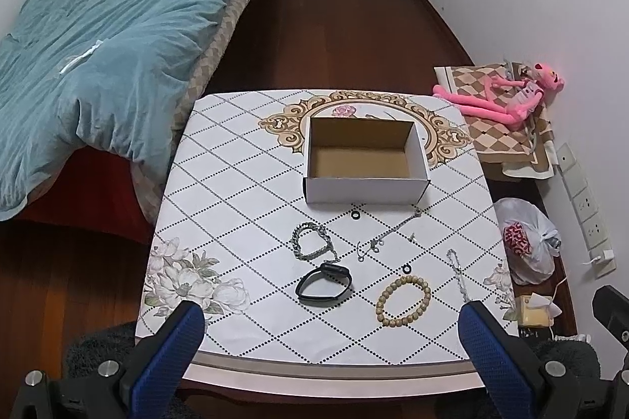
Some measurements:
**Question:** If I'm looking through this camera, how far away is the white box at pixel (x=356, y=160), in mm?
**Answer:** Around 535 mm

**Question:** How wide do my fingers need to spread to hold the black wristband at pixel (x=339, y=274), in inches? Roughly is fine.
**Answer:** Around 3 in

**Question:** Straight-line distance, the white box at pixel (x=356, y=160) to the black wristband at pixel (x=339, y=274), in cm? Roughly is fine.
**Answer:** Around 22 cm

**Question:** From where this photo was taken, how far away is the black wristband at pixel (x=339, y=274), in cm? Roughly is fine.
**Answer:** Around 41 cm

